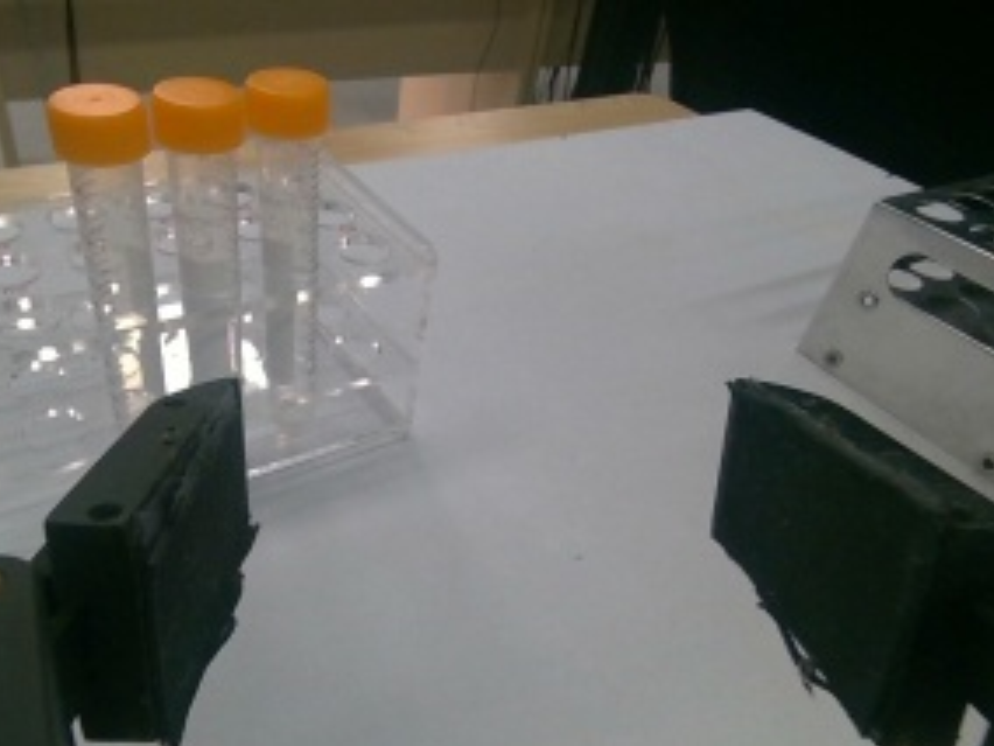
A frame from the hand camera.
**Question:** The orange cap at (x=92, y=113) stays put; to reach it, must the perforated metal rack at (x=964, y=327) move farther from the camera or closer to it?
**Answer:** closer

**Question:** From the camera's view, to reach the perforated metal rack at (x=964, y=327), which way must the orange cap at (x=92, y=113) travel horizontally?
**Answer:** right

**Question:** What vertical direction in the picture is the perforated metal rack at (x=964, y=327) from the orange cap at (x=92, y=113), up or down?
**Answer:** down

